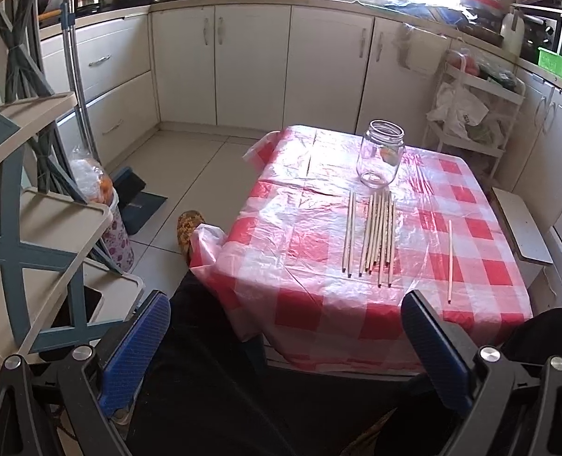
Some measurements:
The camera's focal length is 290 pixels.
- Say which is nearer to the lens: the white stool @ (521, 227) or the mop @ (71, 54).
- the mop
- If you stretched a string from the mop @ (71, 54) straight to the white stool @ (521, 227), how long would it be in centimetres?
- 153.4 cm
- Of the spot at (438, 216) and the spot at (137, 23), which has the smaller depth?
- the spot at (438, 216)
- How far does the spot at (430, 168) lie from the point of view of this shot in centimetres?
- 61.6 cm
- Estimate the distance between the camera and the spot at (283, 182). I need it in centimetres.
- 52.5 cm
